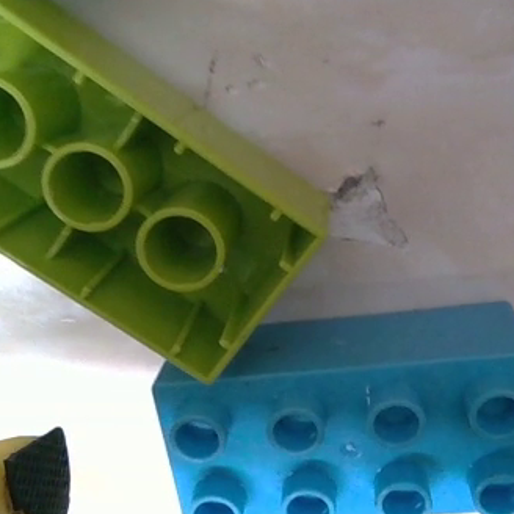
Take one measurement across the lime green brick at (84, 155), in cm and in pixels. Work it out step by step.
True span: about 3.5 cm
Edge pixels: (15, 261), (143, 68)
Span in pixels = sqrt((143 - 15)^2 + (261 - 68)^2) = 232 px
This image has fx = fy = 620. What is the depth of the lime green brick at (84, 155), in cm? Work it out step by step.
Distance from the camera = focal length * true span / span in pixels = 620 * 3.5 / 232 = 9.4 cm
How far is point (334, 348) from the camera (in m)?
0.11
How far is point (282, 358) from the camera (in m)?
0.11
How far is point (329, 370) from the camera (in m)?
0.10
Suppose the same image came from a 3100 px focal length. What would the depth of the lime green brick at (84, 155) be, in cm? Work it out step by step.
Distance from the camera = focal length * true span / span in pixels = 3100 * 3.5 / 232 = 46.8 cm
